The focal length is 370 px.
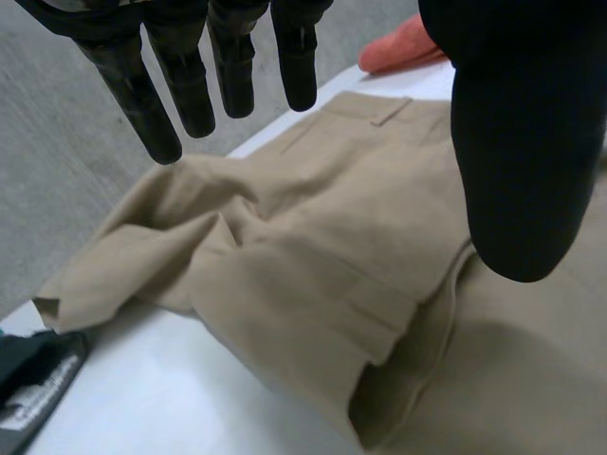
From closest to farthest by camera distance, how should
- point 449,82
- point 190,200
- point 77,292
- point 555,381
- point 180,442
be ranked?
1. point 555,381
2. point 180,442
3. point 77,292
4. point 190,200
5. point 449,82

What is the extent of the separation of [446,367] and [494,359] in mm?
20

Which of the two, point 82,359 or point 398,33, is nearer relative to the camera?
point 82,359

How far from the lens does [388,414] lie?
0.153m

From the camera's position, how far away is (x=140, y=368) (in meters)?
0.264

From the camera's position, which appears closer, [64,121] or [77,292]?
[77,292]

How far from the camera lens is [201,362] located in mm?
239

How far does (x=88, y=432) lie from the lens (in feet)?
0.760

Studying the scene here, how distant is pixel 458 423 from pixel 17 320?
59.1cm

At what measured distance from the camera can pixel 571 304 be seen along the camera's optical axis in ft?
0.530

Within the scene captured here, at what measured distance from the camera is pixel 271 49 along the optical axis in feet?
2.596

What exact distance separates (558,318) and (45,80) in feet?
2.285

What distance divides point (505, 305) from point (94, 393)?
27.2 centimetres

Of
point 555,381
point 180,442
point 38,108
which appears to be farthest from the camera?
point 38,108

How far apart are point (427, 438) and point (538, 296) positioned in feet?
0.272

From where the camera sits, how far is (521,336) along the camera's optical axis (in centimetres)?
15.8

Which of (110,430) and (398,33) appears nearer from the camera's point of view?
(110,430)

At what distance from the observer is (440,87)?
0.451m

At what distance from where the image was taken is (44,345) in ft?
0.977

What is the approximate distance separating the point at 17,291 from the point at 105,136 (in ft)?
0.911

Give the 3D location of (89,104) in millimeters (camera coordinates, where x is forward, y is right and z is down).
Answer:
(599, -349, -205)

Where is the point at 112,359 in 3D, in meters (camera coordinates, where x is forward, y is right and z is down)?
(0.291, -0.151, 0.102)

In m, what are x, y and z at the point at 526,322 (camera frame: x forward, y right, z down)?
(0.162, 0.098, 0.040)
